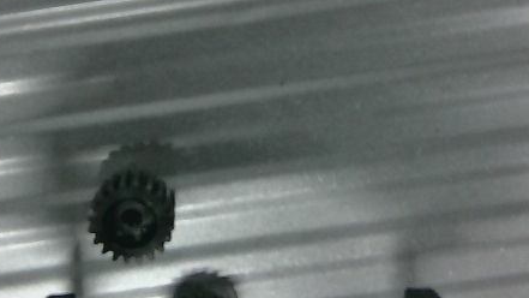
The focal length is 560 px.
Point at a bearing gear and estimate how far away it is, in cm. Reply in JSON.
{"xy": [133, 207], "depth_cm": 13.7}
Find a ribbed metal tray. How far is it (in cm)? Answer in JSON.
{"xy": [349, 60], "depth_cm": 14.2}
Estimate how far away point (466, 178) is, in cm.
14.7
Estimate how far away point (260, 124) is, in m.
0.145
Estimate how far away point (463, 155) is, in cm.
14.6
